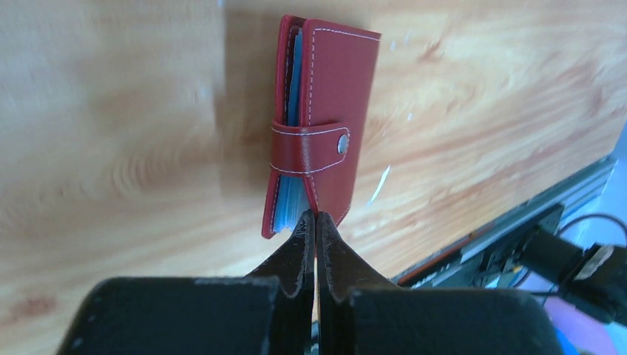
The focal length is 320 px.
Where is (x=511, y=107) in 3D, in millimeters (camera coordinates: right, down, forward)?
(184, -70, 304)

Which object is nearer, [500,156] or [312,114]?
[312,114]

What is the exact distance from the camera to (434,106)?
241 mm

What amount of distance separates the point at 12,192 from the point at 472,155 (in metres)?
0.32

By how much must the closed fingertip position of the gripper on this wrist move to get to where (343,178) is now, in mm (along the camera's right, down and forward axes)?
(14, -18, 14)

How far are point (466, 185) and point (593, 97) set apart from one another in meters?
0.25

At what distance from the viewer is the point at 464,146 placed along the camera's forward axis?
11.22 inches

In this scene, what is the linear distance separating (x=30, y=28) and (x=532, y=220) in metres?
0.54

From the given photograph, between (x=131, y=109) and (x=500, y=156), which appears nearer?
(x=131, y=109)

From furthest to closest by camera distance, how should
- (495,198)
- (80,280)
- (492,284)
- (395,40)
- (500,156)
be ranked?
1. (492,284)
2. (495,198)
3. (500,156)
4. (395,40)
5. (80,280)

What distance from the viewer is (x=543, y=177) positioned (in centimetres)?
42.1

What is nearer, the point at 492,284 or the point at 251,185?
the point at 251,185

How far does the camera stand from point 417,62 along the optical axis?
0.700 feet

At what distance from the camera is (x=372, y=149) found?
0.22 m

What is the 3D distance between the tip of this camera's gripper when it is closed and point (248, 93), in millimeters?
70

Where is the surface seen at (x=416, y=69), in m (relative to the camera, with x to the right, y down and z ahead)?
(0.066, -0.075, 0.215)

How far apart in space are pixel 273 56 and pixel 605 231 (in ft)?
2.58

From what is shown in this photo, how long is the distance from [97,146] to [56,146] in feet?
0.04

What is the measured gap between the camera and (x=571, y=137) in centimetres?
42.0

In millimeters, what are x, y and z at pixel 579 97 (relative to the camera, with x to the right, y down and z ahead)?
(314, -101, 381)

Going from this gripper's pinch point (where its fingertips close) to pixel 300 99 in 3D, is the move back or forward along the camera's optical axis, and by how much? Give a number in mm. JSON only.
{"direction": "back", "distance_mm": 22}

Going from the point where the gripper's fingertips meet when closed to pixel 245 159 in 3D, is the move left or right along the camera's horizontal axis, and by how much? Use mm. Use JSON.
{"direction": "left", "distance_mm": 39}

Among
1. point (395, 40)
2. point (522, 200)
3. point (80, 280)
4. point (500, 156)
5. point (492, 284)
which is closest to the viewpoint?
point (80, 280)

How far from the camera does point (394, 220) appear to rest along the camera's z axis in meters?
0.27

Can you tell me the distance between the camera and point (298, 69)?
126 millimetres

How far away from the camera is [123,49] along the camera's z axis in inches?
4.91

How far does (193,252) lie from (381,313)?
169mm
